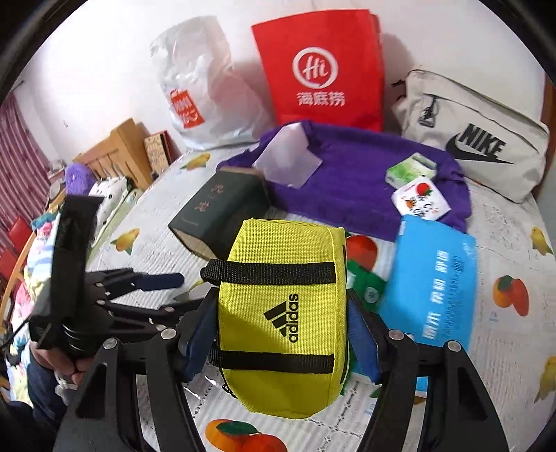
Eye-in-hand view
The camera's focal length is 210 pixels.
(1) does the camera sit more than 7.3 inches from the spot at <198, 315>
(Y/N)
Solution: N
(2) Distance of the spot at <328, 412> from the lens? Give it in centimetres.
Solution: 13.7 centimetres, roughly.
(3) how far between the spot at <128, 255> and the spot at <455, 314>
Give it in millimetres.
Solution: 458 millimetres or so.
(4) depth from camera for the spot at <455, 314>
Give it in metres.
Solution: Roughly 0.115 metres from the viewpoint.
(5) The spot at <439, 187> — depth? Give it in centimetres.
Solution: It's roughly 25.3 centimetres from the lens.
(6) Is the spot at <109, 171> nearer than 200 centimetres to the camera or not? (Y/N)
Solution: Y
